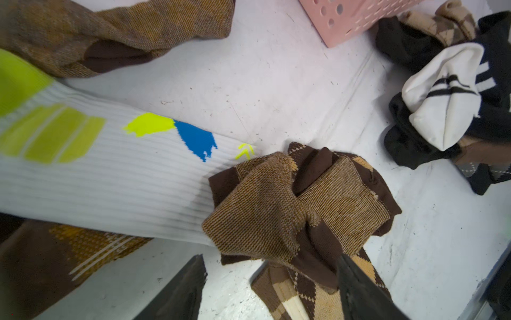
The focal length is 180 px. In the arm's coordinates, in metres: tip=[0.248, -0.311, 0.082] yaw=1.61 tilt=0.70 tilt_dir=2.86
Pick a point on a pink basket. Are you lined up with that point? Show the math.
Pink basket: pixel (341, 19)
Spot straight below the gripper: (256, 251)
Offset right in the image ≈ 0.087 m
Offset up in the image ≈ 0.193 m
Image right, in the arm's axes = (cos(yaw), sin(yaw)) = (cos(1.61), sin(1.61)) = (-0.039, 0.999)
Image up, in the arm's axes = (-sin(yaw), cos(yaw)) = (-0.999, -0.039)
Move = offset right × image right + offset up × image up = 0.087 × (-0.039, 0.999) + 0.193 × (-0.999, -0.039) = (-0.196, 0.079) m
New position = tip + move = (0.248, -0.311) + (-0.196, 0.079) = (0.052, -0.232) m
Length of the move = √((-0.196)² + 0.079²) = 0.211 m
Lined up (within 0.02 m)? 0.211 ≥ 0.02, so no
